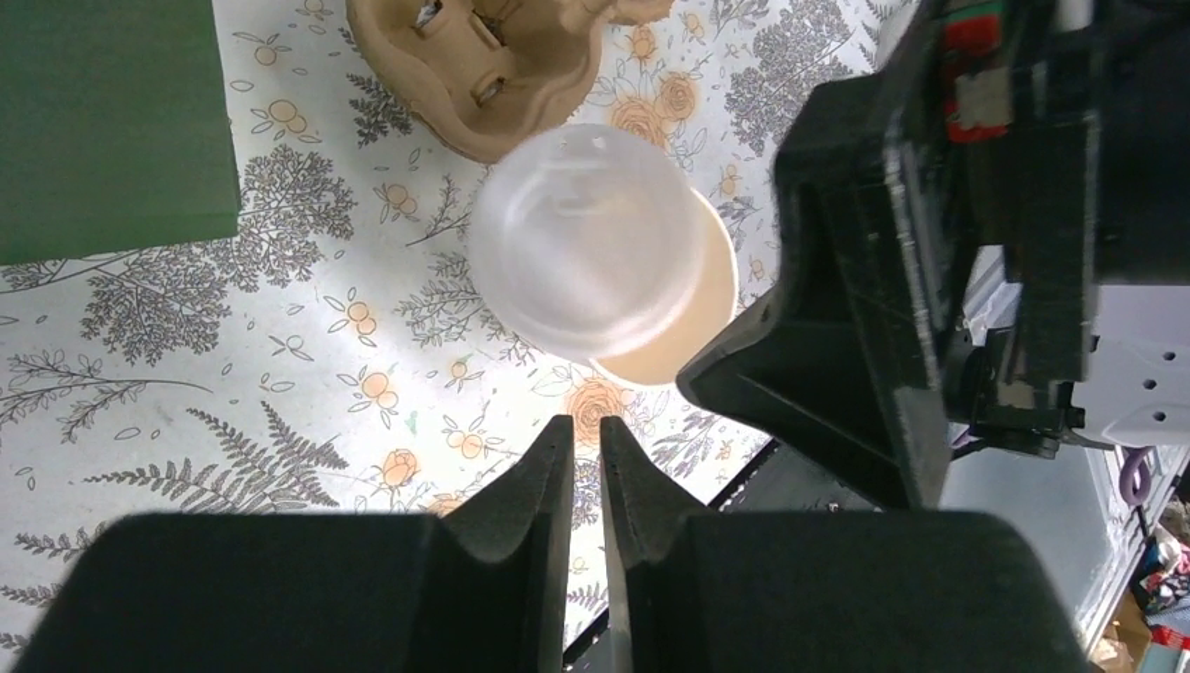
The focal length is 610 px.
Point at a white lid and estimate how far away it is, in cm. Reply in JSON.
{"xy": [584, 234], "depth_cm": 22.2}
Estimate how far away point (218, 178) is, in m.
0.210
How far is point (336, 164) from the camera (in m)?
0.284
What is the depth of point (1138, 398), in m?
0.351
